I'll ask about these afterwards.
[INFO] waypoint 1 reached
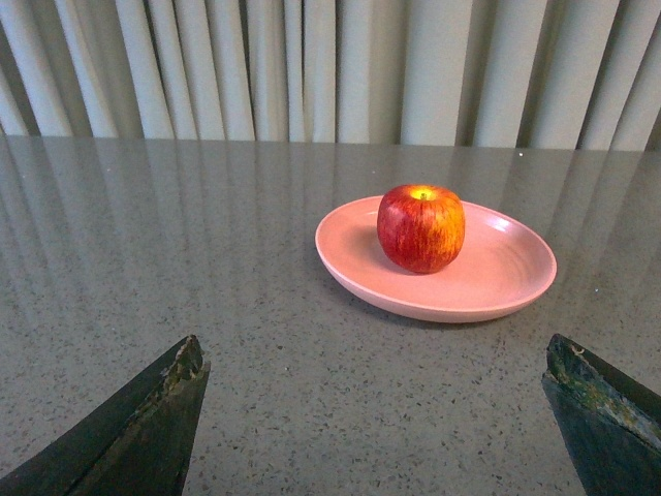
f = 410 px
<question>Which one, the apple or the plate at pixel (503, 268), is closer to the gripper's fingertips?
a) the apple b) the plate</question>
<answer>a</answer>
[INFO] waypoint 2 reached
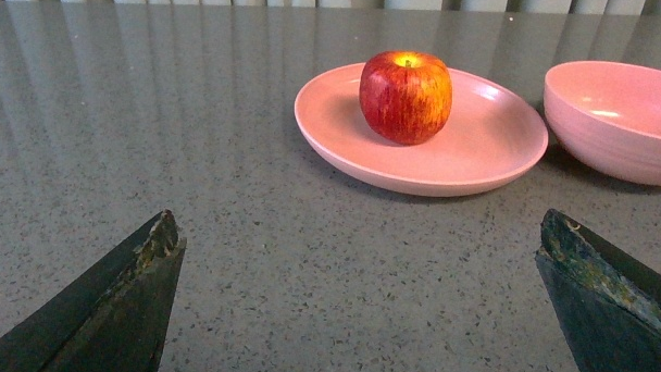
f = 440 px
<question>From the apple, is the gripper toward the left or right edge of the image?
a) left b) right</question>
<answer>a</answer>
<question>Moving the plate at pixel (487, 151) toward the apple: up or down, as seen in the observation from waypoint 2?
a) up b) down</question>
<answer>a</answer>
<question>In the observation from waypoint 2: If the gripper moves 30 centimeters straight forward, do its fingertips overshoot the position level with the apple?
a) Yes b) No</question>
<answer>a</answer>
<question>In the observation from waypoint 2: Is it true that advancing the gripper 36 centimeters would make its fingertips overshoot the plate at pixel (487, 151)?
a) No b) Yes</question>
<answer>b</answer>
